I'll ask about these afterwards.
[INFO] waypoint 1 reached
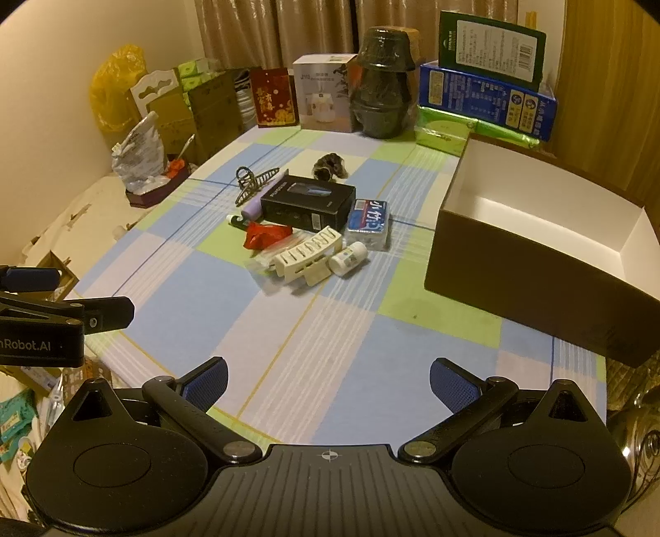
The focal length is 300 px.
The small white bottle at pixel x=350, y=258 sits 373 millimeters from the camera.
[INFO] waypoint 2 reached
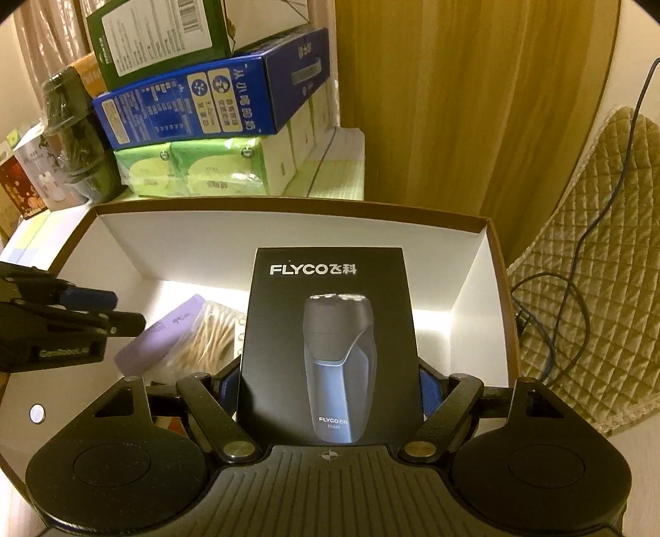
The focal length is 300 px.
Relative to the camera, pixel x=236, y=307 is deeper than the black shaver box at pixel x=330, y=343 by 169 millimeters.
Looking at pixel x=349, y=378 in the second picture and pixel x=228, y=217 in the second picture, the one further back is pixel x=228, y=217 in the second picture.
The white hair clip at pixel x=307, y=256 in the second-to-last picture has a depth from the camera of 352 millimeters.
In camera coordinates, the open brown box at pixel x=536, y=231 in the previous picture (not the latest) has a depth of 410 millimeters.
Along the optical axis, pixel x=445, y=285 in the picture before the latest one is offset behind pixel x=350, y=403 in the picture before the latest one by 60 millimeters.
